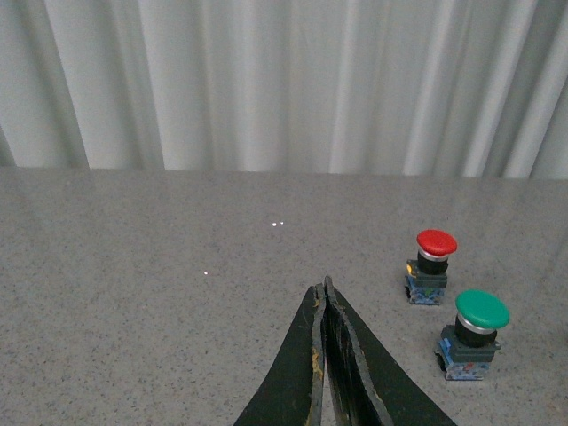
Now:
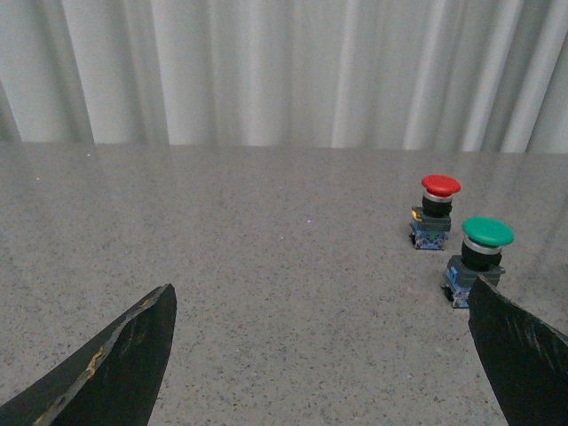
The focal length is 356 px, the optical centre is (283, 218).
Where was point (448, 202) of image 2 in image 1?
[444, 261]
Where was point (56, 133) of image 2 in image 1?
[51, 158]
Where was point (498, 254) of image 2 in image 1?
[492, 333]
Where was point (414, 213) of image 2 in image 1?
[408, 267]
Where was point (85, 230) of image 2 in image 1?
[75, 279]
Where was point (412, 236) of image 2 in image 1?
[407, 288]
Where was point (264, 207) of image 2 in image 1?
[257, 250]
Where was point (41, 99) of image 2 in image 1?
[35, 125]
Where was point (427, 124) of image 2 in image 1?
[427, 150]
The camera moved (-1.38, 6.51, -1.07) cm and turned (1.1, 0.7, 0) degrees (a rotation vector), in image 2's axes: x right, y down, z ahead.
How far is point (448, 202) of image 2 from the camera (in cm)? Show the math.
Same point in image 1: (444, 261)
Lens distortion: small
Without the rotation = (444, 261) rotated by (-1.1, -0.7, 0) degrees = (439, 268)
Disparity in y = 268 − 202 = 66 px
Pixels from centre = 268 − 218 = 50 px
Depth = (focal length × move down − pixels from centre × move ahead) / disparity = (356 × 6.51 − 50 × (-1.07)) / 66 = (2317.56 − (-53.5)) / 66 = 2371.06 / 66 = 35.9 cm
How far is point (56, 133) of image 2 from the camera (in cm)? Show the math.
Same point in image 1: (51, 158)
Lens distortion: small
Without the rotation = (51, 158) rotated by (-1.1, -0.7, 0) degrees = (45, 165)
Disparity in y = 165 − 133 = 32 px
Pixels from centre = 165 − 218 = -53 px
Depth = (focal length × move down − pixels from centre × move ahead) / disparity = (356 × 6.51 − (-53) × (-1.07)) / 32 = (2317.56 − 56.71) / 32 = 2260.85 / 32 = 70.7 cm
